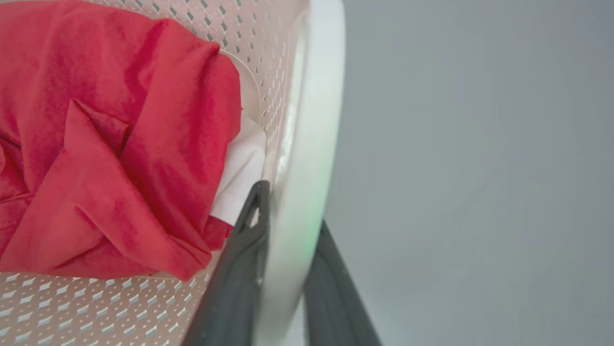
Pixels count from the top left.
<question>Quick one: the point at 480,297 or the point at 230,102, which is farther out from the camera? Reply in plain English.</question>
<answer>The point at 480,297, I'd say.</answer>
<question>Where along the depth axis is the point at 164,276, counting from the camera? Reply in plain English.</question>
<answer>Estimated at 8.0 in.</answer>
<question>Tell me how far it is between the point at 480,297 and the point at 55,326. Reply in plain English.</question>
<answer>~12.4 in</answer>
<question>Quick one: depth of the point at 55,326? Reply in plain English.</question>
<answer>Close to 6.2 in.</answer>
<question>Which one is closer up, the point at 476,116 or the point at 205,95? Reply in plain English.</question>
<answer>The point at 205,95, by the look of it.</answer>
<question>Where along the depth axis is the point at 7,180, counting from the camera? Reply in plain English.</question>
<answer>It's roughly 7.0 in from the lens.</answer>
